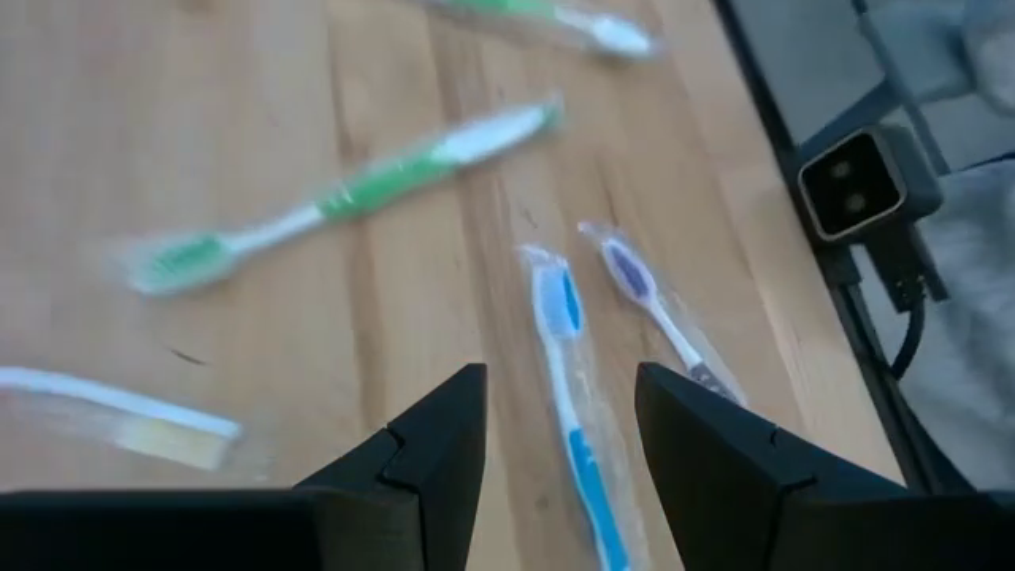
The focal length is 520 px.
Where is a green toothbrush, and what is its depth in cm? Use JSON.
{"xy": [192, 260], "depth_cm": 17.9}
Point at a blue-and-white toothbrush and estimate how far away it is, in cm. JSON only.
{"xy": [555, 292], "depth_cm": 21.6}
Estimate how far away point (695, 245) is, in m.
0.246
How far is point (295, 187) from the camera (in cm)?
20.2
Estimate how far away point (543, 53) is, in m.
0.264
